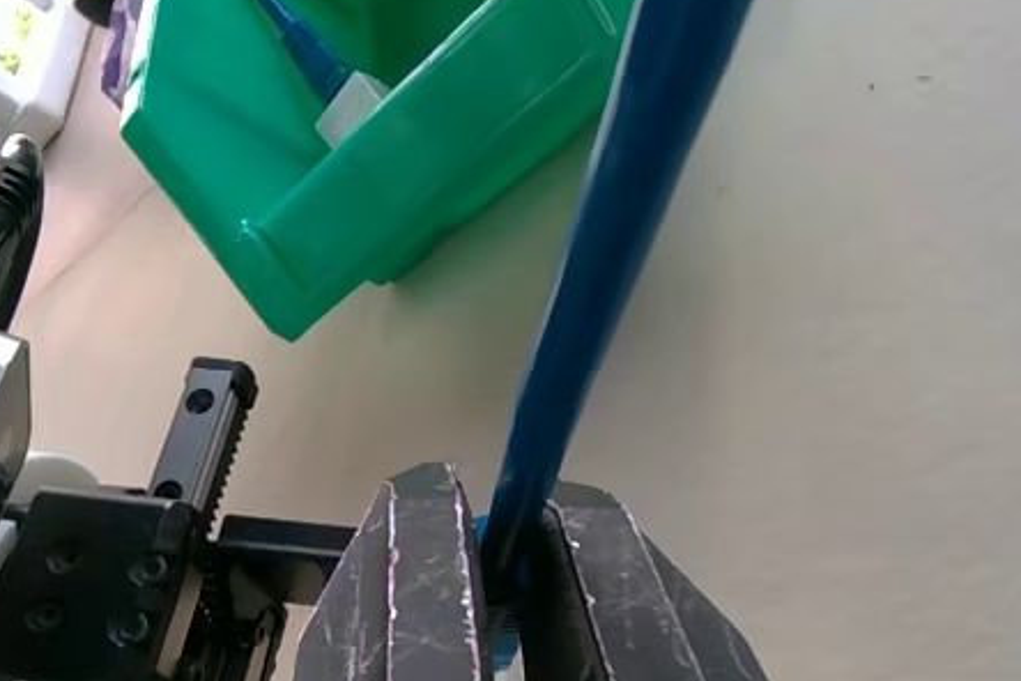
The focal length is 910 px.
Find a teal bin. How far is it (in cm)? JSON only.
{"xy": [490, 31], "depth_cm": 18.6}
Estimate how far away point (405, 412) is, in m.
0.229
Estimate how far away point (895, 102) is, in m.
0.150
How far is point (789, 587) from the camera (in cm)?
13.6
